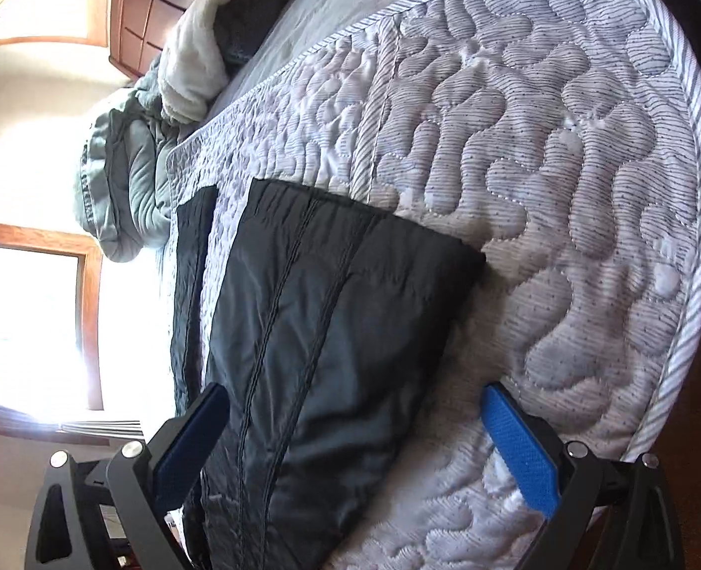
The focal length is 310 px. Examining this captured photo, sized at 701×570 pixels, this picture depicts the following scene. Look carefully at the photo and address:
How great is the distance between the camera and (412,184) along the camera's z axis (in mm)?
125

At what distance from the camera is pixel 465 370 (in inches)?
4.10

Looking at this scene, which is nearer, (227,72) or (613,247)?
(613,247)

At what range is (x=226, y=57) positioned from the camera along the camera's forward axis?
1.373 feet

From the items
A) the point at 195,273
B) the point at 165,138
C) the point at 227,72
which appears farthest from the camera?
the point at 165,138

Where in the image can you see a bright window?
(21,323)

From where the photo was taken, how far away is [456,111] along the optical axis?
109mm

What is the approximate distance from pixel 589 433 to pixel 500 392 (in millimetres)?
37

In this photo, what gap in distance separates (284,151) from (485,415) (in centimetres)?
20.7

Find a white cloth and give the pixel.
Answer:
(189,58)

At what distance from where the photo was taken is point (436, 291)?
106mm

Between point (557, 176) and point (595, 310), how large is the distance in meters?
0.046

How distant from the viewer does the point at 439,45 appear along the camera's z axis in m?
0.114

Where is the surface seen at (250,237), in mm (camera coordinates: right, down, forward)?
(-74, -35, 217)

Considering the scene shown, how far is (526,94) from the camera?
0.283 ft

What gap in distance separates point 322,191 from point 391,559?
8.18 inches

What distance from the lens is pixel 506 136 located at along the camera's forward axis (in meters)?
0.094

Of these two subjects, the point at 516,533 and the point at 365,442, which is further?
the point at 365,442

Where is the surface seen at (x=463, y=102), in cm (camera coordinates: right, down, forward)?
(4.7, -7.9, 10.7)

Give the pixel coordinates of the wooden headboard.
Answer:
[150, 18]
